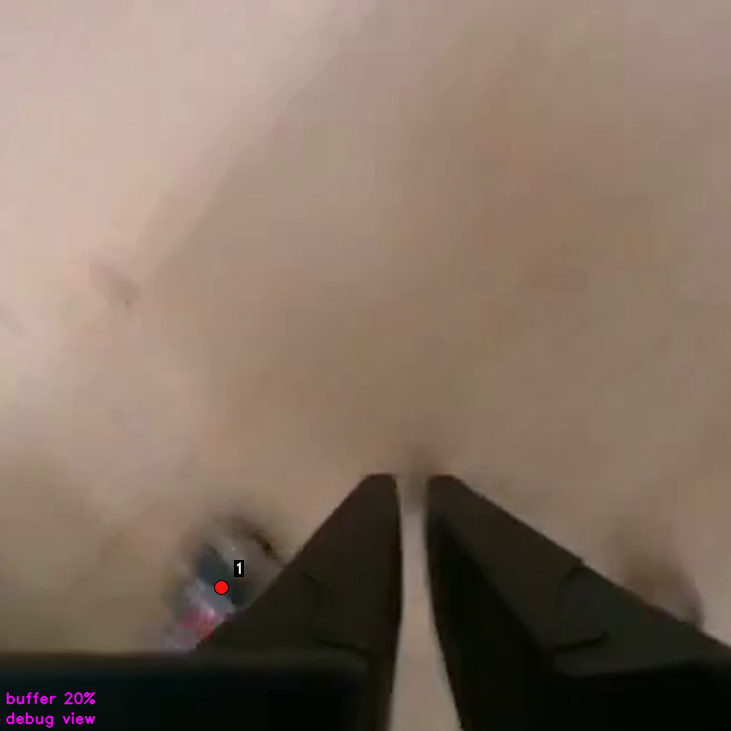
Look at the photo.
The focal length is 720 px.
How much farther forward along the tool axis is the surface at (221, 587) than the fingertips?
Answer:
6 millimeters in the pointing direction.
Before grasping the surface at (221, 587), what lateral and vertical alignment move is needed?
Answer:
Roughly 31 millimeters left and 18 millimeters down.
